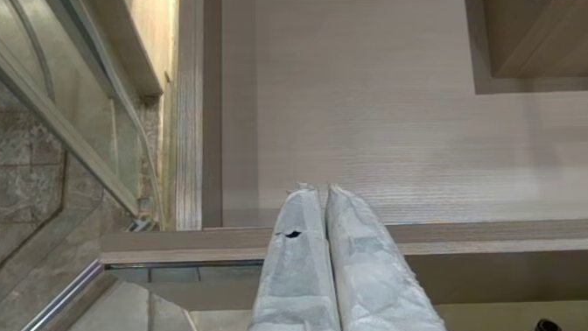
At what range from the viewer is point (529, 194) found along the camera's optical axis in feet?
1.66

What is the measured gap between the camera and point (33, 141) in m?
0.80

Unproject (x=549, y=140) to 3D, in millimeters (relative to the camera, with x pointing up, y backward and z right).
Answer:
(20, -524, 226)

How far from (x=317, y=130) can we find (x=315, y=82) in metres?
0.05

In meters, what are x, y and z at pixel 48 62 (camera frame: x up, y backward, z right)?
(0.080, -0.455, -0.194)

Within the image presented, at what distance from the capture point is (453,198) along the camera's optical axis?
50.2 cm

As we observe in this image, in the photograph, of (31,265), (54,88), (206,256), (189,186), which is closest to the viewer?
(206,256)

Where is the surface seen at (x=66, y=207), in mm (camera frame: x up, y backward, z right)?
(-58, -757, -307)

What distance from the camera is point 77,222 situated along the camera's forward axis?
2.431ft

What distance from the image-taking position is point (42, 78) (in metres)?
0.44

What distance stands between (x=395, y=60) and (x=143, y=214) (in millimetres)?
373

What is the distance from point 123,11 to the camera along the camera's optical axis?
61.9cm

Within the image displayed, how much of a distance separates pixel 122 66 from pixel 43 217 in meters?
0.23

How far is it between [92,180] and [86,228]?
0.07 metres

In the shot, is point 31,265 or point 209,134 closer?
point 209,134

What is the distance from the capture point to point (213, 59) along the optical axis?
0.44 metres

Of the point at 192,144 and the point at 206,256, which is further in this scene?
the point at 192,144

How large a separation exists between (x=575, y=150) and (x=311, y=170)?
235 millimetres

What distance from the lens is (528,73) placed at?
0.54 m

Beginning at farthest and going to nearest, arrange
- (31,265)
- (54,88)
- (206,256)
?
(31,265) > (54,88) > (206,256)

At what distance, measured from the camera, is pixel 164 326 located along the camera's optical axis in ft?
2.35

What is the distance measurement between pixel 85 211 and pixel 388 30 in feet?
1.48
